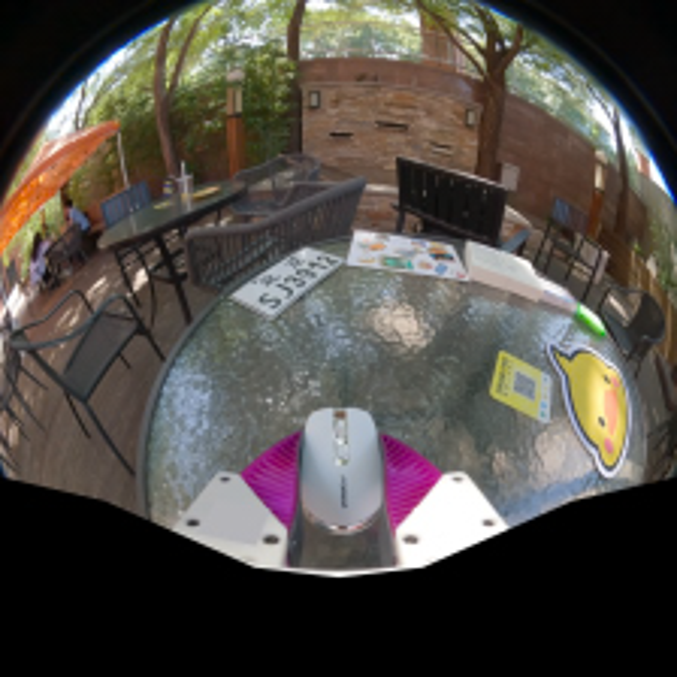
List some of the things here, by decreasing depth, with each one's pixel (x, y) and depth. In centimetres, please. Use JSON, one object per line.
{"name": "gray wicker bench", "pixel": [267, 182], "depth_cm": 198.6}
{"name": "black slatted chair", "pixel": [439, 200], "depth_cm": 85.5}
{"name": "sticker sheet", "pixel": [385, 252], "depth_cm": 45.5}
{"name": "open book", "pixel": [494, 267], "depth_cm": 39.3}
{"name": "sticker sheet", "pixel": [267, 294], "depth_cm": 35.2}
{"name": "yellow QR code card", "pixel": [518, 385], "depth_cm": 25.1}

